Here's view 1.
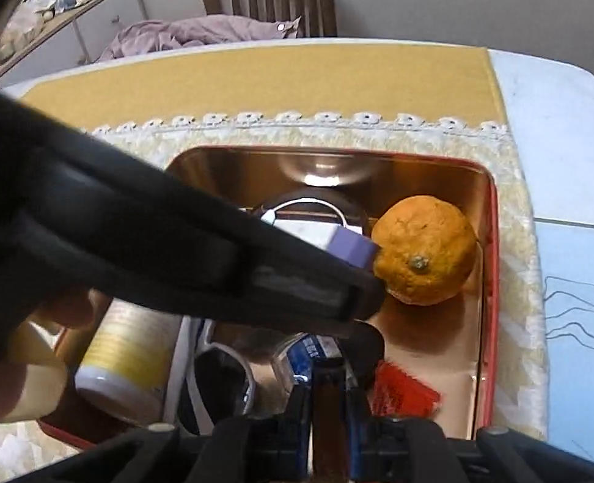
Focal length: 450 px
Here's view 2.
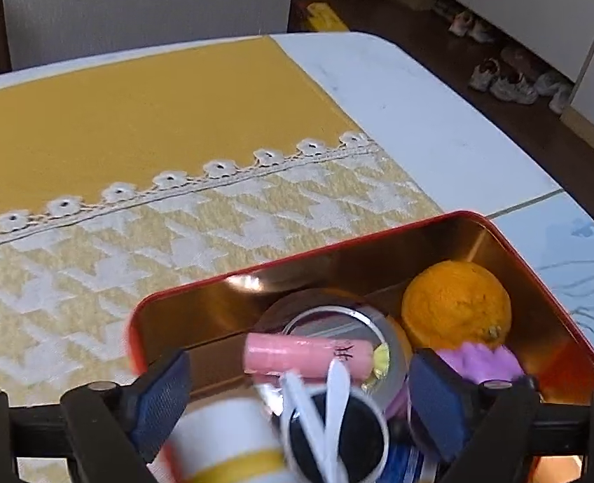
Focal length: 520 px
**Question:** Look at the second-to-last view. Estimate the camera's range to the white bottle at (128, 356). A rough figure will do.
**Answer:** 19 cm

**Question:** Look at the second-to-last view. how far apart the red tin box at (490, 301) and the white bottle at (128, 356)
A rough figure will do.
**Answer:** 16 cm

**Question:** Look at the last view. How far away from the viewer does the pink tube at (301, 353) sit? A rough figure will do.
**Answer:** 21 cm

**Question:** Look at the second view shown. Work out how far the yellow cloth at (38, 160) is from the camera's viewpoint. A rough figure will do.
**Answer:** 33 cm

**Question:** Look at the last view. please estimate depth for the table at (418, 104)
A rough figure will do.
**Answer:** 45 cm

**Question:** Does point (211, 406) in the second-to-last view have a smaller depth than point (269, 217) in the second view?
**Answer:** yes

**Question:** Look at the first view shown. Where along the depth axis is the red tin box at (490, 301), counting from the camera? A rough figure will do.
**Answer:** 17 cm

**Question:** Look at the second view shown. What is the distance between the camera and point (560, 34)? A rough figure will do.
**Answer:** 178 cm

